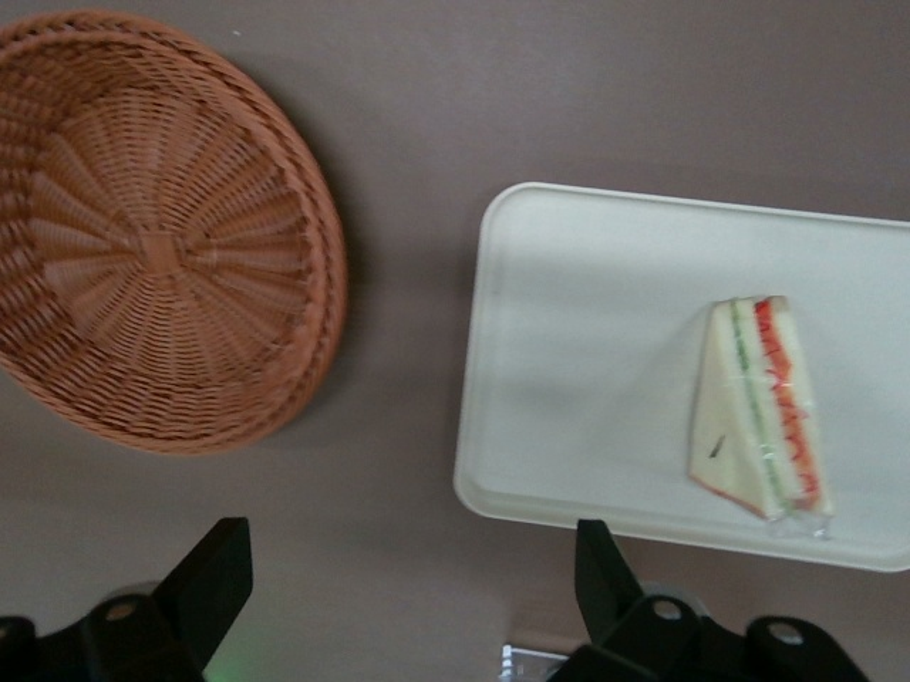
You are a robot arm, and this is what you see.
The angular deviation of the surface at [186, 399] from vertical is 38 degrees.
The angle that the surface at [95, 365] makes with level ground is 57 degrees.
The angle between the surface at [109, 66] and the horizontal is 64 degrees.
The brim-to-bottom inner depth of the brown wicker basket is 4.6 cm.
